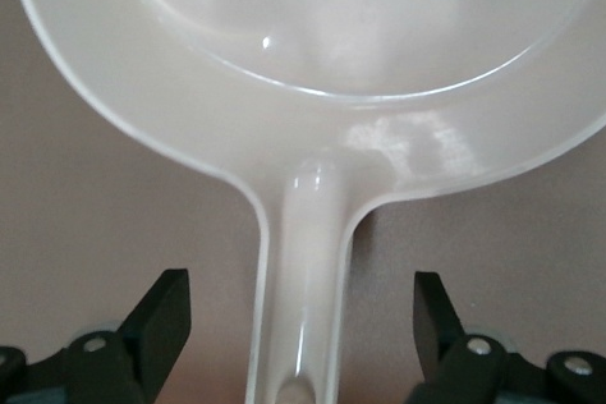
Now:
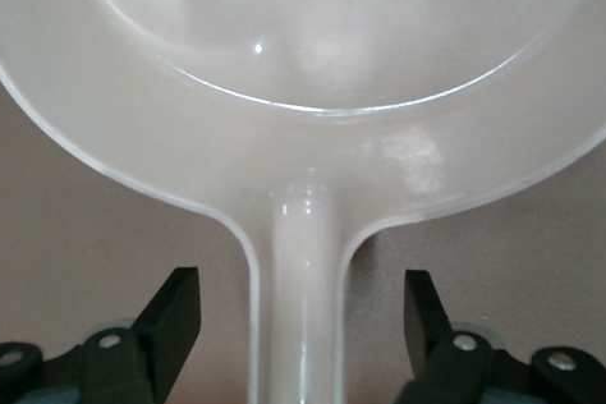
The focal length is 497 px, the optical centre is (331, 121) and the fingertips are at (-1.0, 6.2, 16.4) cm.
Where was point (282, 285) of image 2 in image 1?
[288, 255]
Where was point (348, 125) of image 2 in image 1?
[358, 111]
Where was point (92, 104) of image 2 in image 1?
[121, 75]
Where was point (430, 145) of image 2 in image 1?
[435, 131]
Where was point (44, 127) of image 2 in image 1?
[80, 90]
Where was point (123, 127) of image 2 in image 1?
[148, 98]
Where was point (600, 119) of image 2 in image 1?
[592, 117]
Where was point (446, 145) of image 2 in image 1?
[449, 135]
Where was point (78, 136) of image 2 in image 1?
[108, 102]
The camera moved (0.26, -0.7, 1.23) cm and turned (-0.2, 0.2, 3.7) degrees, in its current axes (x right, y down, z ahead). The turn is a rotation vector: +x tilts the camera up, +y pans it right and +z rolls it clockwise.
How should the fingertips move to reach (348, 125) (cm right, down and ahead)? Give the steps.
Match in image 1: (358, 111)
Lens distortion: small
Corrected for the turn = (358, 111) rotated by (0.2, -0.2, -3.7) degrees = (356, 108)
Disparity in y = 108 - 125 = -17 px
Pixels from centre = 108 - 121 = -13 px
Depth = (focal length * move down - pixels from centre * move ahead) / disparity = (497 * (-0.7) - (-13) * 1.23) / (-17) = (-347.9 - (-15.99)) / (-17) = -331.91 / (-17) = 19.5 cm
Right of the camera = (x - centre x) * depth / focal length = (348 - 331) * 19.5 / 497 = 0.7 cm
Down from the camera = (y - centre y) * depth / focal length = (125 - 121) * 19.5 / 497 = 0.2 cm
Offset = (right, down, depth) - fingertips = (0.7, 0.2, 19.5) - (-1.0, 6.2, 16.4) = (1.7, -6.0, 3.1) cm
Between the fingers? no
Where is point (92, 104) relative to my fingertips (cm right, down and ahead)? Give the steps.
Match in image 1: (121, 75)
Lens distortion: small
Corrected for the turn = (121, 75) rotated by (0.2, -0.2, -3.7) degrees = (116, 87)
Disparity in x = 116 - 92 = 24 px
Pixels from centre = 116 - 331 = -215 px
Depth = (focal length * move right - pixels from centre * move ahead) / disparity = (497 * 0.26 - (-215) * 1.23) / 24 = (129.22 - (-264.45)) / 24 = 393.67 / 24 = 16.4 cm
Right of the camera = (x - centre x) * depth / focal length = (92 - 331) * 16.4 / 497 = -7.9 cm
Down from the camera = (y - centre y) * depth / focal length = (104 - 121) * 16.4 / 497 = -0.6 cm
Offset = (right, down, depth) - fingertips = (-7.9, -0.6, 16.4) - (-1.0, 6.2, 16.4) = (-6.9, -6.8, 0.0) cm
Between the fingers? no
